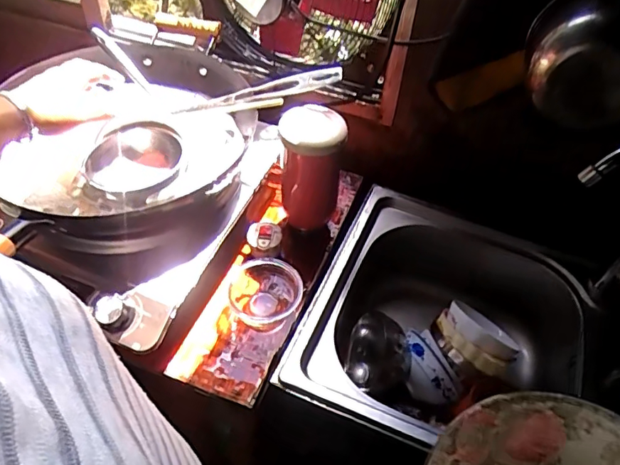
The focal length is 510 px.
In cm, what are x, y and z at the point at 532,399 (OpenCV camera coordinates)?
(15.1, 11.4, 34.6)

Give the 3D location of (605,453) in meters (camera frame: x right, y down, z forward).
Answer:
(0.198, 0.148, 0.341)

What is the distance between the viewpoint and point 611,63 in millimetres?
538

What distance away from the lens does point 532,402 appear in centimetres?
34.6

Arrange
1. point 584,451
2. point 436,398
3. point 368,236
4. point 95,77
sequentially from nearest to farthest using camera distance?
point 584,451
point 95,77
point 436,398
point 368,236

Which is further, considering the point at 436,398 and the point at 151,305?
the point at 436,398

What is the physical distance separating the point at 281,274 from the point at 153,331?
17.0cm

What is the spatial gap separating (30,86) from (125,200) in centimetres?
15.7

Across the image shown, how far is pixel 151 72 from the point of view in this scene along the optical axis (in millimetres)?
780

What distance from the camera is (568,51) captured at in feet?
1.78

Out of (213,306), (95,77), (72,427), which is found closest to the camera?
(72,427)

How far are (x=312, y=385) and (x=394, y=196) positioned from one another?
0.36 m

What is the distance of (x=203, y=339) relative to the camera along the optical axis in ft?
2.03

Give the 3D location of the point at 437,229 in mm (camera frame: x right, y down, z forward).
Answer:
(201, -5, 801)

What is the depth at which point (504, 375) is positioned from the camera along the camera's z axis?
2.244 feet

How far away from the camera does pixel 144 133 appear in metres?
0.60

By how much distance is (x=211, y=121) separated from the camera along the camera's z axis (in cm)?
69.4

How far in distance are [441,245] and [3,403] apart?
70.0 cm

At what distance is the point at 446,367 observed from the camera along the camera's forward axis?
71.0cm

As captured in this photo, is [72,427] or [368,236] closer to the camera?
[72,427]

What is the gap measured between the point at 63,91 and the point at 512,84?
539 millimetres

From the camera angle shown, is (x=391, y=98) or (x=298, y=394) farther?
(x=391, y=98)

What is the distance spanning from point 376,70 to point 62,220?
519 mm
